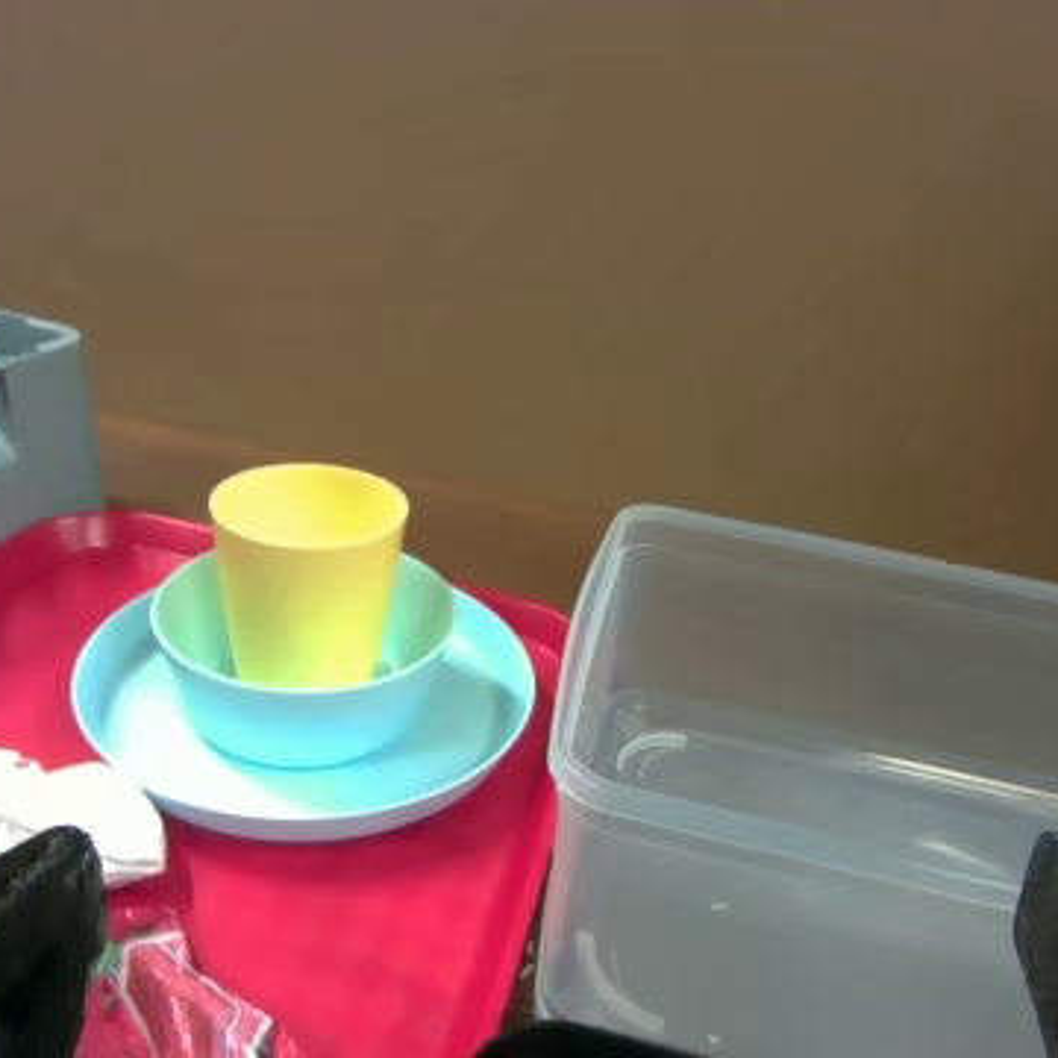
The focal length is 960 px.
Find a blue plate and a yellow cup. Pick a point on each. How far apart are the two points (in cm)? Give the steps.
Blue plate: at (357, 797), depth ~ 34.6 cm
Yellow cup: at (307, 515), depth ~ 38.3 cm
Difference across the image ~ 10.7 cm
Depth difference = 38.3 - 34.6 = 3.7 cm
Distance = sqrt(difference across the image**2 + depth difference**2) = sqrt(10.7**2 + 3.7**2) = 11.3 cm
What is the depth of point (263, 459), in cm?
63.7
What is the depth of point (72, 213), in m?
0.620
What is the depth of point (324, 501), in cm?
38.8
